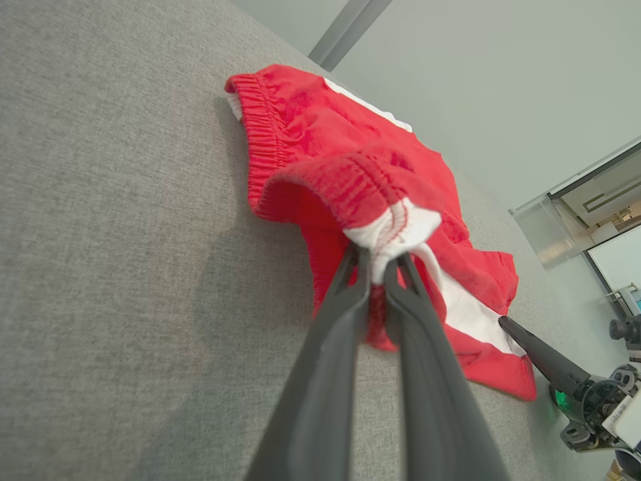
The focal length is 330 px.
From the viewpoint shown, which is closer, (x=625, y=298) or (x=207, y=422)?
(x=207, y=422)

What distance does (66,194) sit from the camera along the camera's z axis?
12.3 centimetres

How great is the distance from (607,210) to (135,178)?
4.97 m

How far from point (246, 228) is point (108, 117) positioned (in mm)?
74

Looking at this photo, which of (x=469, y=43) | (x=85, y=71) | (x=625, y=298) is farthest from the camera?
(x=625, y=298)

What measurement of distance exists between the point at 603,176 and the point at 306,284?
489.5cm

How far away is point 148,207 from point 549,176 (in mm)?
1238

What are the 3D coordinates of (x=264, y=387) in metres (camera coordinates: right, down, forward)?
(-0.022, 0.059, 0.136)

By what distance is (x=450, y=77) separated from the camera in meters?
0.70

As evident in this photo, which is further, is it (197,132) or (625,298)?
(625,298)

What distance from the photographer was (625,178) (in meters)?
3.38

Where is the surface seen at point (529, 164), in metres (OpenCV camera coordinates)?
(0.664, -0.244, 0.958)

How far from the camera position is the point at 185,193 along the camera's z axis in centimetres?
15.2

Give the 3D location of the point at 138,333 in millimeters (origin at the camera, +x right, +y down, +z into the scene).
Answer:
(-61, 32, 118)

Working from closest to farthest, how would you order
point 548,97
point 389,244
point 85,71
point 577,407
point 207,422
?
point 389,244 < point 207,422 < point 85,71 < point 577,407 < point 548,97

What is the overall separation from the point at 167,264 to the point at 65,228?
34 millimetres

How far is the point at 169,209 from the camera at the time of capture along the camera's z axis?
144mm

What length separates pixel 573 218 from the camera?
12.134 ft

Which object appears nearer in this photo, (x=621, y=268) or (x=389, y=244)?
(x=389, y=244)

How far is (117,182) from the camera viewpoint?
13.6 cm

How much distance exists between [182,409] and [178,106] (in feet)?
0.46

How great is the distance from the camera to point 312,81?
9.16 inches

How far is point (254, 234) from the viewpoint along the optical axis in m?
0.17
